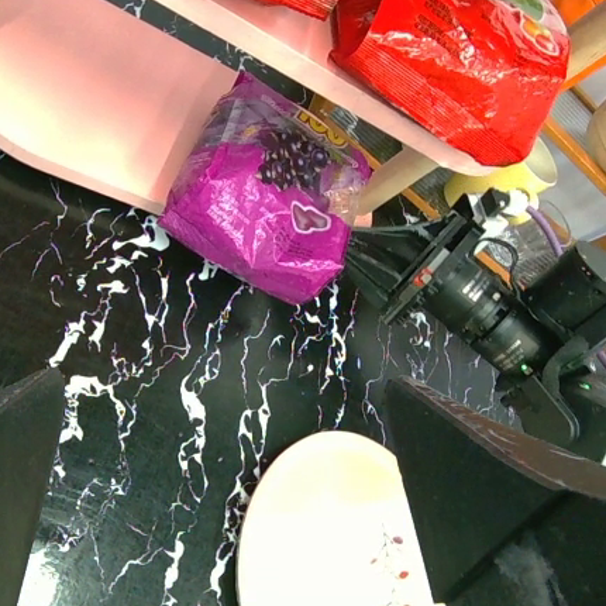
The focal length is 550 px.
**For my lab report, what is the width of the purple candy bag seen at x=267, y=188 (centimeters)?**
13.2

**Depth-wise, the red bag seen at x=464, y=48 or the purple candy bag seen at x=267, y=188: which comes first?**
red bag

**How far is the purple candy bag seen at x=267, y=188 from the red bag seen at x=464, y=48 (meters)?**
0.152

